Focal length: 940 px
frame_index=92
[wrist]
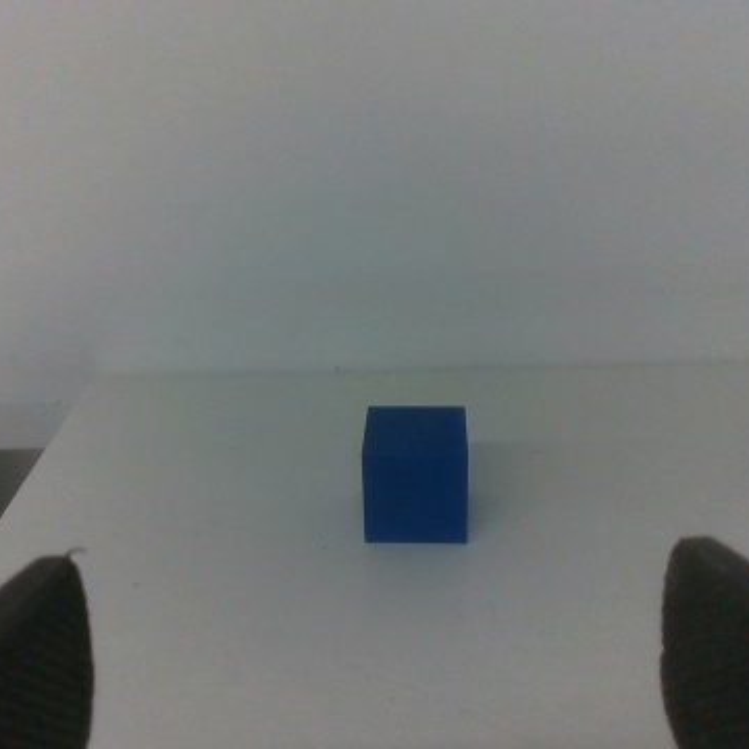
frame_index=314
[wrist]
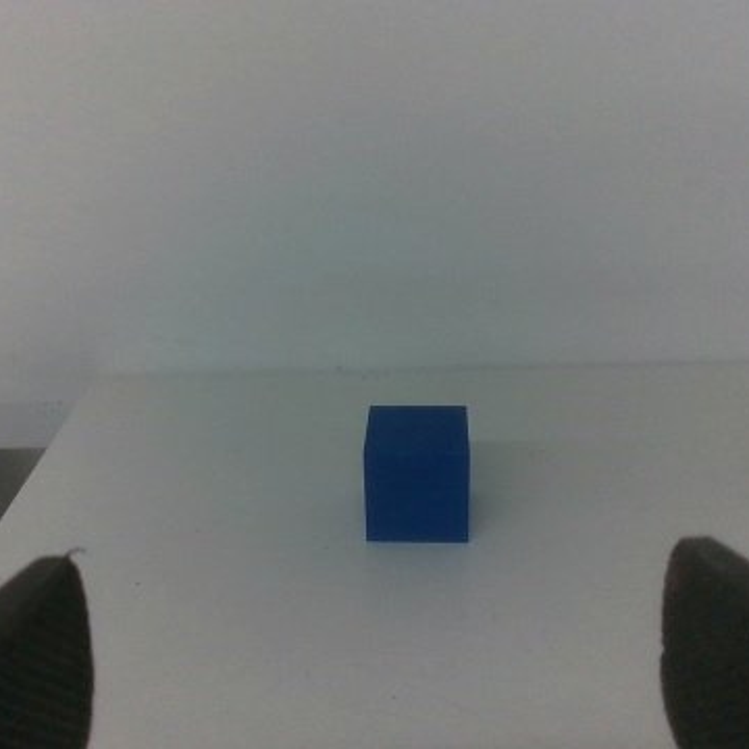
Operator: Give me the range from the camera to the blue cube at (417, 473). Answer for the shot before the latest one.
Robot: 44 centimetres
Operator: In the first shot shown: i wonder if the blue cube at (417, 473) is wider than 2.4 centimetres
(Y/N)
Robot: Y
